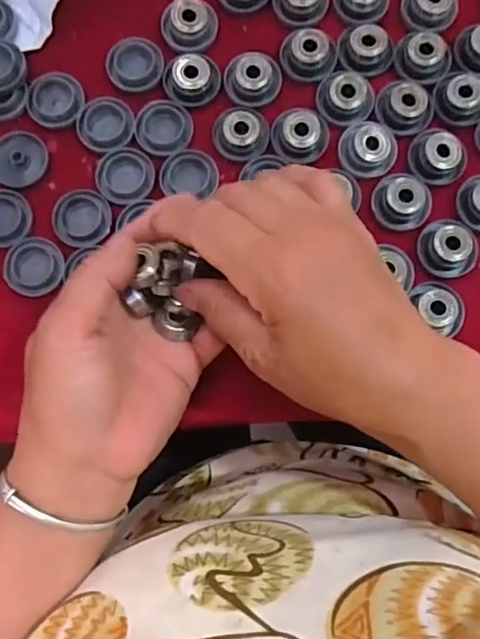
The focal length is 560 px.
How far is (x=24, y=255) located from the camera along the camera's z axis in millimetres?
316

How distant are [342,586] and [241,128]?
0.808 ft

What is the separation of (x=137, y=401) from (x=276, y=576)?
98 mm

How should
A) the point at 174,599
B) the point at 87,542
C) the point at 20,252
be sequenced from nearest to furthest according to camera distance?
the point at 174,599 → the point at 87,542 → the point at 20,252

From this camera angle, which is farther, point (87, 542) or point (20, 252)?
point (20, 252)

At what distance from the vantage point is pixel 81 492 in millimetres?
241

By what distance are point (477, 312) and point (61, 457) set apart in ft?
0.770

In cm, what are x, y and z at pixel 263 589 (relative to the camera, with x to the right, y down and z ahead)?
(1.0, 11.3, 23.0)

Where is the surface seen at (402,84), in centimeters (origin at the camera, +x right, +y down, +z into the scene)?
(9.3, -13.5, 33.5)

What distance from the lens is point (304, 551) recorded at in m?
0.246

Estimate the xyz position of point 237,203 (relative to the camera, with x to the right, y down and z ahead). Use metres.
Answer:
(-0.001, -0.048, 0.238)

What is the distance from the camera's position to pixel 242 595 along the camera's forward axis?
229mm

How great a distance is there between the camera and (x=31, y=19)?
0.355 meters

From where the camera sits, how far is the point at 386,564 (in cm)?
23.6

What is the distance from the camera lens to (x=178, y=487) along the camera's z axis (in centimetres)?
38.3

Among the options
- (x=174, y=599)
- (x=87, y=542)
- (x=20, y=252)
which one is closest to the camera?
(x=174, y=599)

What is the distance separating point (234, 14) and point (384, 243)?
0.561 feet

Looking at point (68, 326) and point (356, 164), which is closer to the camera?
point (68, 326)

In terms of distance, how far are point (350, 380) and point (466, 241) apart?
14.3 cm

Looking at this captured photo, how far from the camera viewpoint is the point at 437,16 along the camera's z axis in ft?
1.174

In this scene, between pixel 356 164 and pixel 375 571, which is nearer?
pixel 375 571

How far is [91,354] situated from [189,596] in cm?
11.0

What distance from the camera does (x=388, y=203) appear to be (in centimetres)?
32.2
